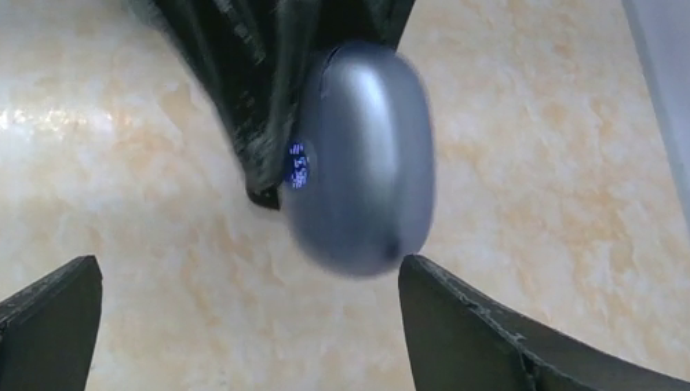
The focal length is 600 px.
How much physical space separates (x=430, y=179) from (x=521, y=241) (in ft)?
1.287

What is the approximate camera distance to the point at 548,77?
1.927 feet

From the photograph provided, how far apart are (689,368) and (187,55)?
0.539 metres

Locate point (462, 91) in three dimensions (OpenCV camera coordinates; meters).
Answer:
(0.102, -0.093, 0.549)

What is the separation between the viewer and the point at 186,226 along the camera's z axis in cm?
42.9

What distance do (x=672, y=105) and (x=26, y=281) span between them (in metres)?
0.610

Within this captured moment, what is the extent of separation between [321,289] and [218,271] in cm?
7.9

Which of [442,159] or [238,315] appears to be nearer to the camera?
[238,315]

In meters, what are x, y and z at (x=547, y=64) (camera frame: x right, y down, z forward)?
(0.189, -0.125, 0.592)

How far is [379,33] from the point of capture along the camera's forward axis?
16.9cm

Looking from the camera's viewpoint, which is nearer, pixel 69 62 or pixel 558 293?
pixel 69 62

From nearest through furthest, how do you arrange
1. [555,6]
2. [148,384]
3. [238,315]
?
1. [148,384]
2. [238,315]
3. [555,6]

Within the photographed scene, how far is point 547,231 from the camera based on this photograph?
0.536m

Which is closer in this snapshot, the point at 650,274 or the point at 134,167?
the point at 134,167

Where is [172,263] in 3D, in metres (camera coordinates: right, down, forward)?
(-0.125, 0.049, 0.418)

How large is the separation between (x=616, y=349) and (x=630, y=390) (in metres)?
0.500

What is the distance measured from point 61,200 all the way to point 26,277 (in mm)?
59

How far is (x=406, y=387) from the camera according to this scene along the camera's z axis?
1.487 ft

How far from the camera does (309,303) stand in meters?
0.445

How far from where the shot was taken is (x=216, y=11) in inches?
6.16

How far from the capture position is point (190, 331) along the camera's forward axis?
41.0 centimetres

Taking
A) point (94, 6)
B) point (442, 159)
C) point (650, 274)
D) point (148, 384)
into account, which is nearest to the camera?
point (148, 384)

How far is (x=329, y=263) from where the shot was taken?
6.24 inches
